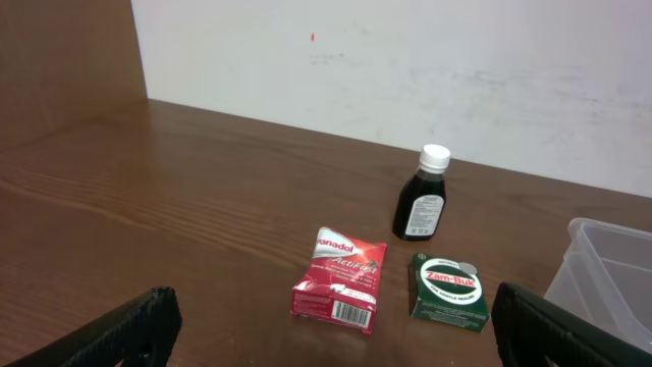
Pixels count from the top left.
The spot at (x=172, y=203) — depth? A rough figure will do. 40cm
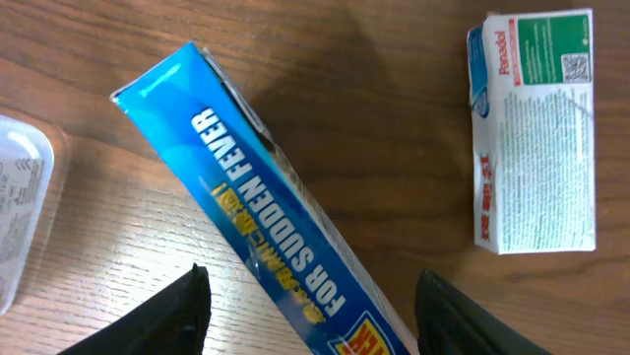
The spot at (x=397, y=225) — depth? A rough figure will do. 18cm
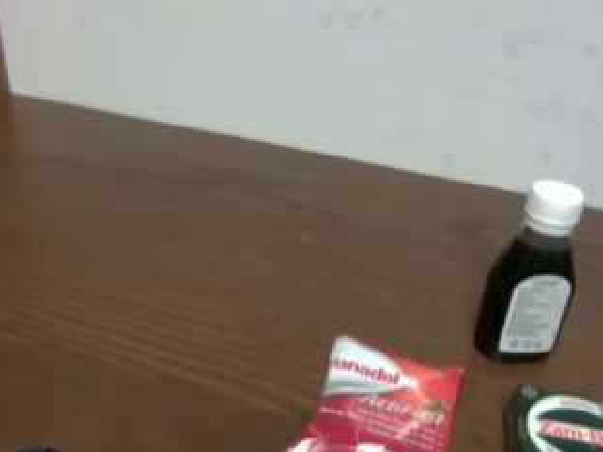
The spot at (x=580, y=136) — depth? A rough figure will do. 55cm
